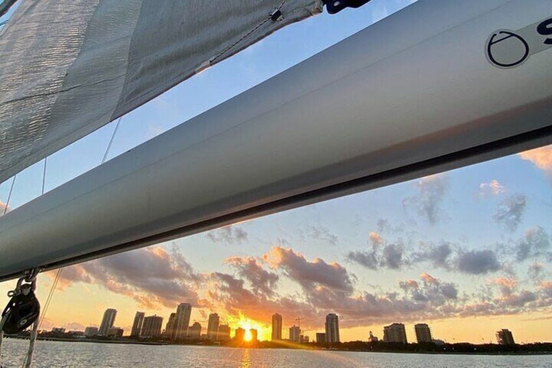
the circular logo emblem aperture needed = 2.0 inches
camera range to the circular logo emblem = 18.4 inches
